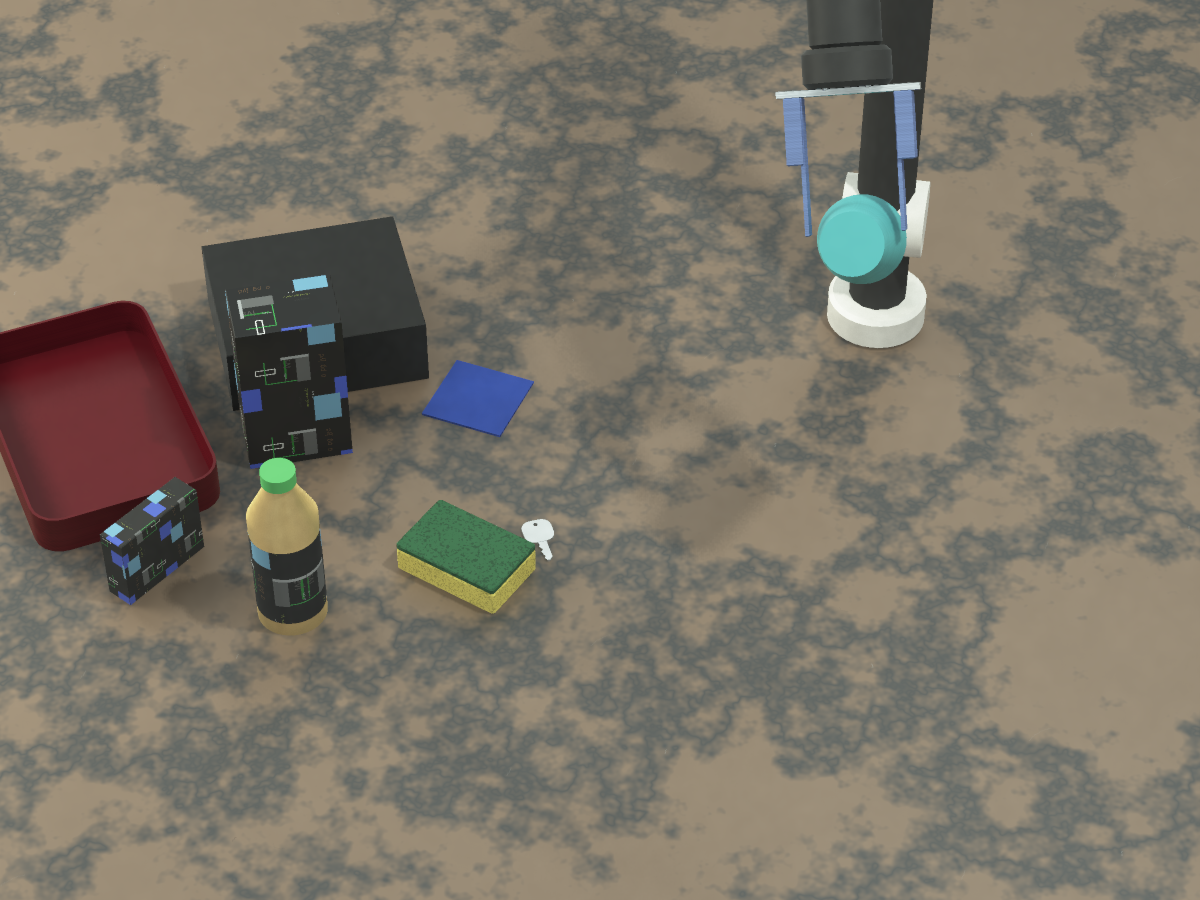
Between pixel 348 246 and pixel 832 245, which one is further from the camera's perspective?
pixel 348 246

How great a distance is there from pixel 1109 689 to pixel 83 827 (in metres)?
0.866

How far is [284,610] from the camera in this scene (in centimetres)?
250.1

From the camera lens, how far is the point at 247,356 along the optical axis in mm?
2575

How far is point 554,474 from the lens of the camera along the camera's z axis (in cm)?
266.5

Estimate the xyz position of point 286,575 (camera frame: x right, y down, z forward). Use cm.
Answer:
(-26.6, 10.6, 247.1)

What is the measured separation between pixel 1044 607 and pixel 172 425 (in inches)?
32.17

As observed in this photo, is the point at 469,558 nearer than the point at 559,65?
Yes

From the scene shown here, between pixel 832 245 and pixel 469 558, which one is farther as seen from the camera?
pixel 469 558

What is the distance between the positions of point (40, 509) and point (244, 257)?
0.324 meters

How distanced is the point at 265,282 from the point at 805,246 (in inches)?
21.29

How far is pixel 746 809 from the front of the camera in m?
2.385

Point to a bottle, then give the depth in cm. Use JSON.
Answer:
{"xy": [286, 552], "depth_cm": 245.1}

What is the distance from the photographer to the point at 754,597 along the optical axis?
2.554 metres

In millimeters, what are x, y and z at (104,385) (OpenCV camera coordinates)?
(-467, -61, 2747)

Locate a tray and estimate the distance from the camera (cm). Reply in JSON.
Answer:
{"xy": [95, 422], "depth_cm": 271.1}

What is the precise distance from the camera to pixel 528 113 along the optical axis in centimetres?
304.9

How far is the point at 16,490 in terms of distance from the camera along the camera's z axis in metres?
2.642

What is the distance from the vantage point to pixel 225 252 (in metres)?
2.781
